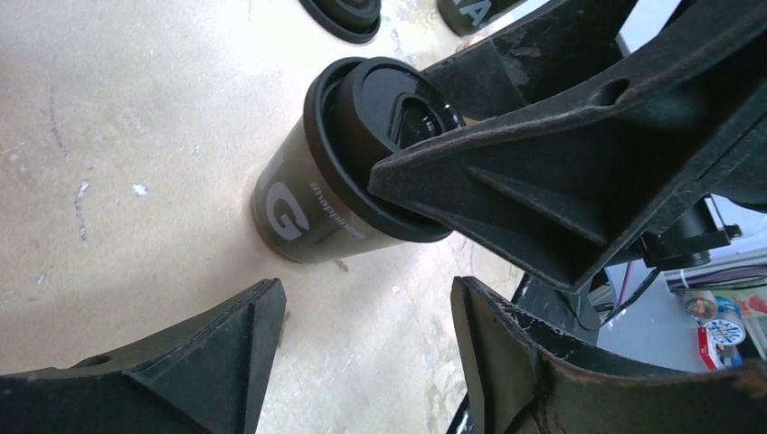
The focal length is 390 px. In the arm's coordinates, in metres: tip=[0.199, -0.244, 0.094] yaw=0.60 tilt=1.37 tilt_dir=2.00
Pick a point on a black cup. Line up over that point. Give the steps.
Black cup: pixel (376, 108)
Where the gripper would land: (272, 324)
Error right in the picture ≈ -0.016 m (measured in the arm's xy plane; from this camera angle, the point appears right of the landing spot)
Error up in the picture ≈ 0.064 m
Picture right, in the arm's axes = (cos(yaw), sin(yaw)) = (cos(0.60), sin(0.60)) = (0.825, 0.565)
Picture up, in the arm's axes = (-sin(yaw), cos(yaw)) = (-0.565, 0.825)
Move = error right * picture right + error up * picture up = -0.016 * (0.825, 0.565) + 0.064 * (-0.565, 0.825) = (-0.049, 0.044) m
Target = tip + move = (0.199, -0.244) + (-0.049, 0.044) = (0.150, -0.200) m
Length of the move = sqrt((-0.049)^2 + 0.044^2) = 0.066 m
Lined up to begin with (within 0.02 m)? 0.066 >= 0.02, so no
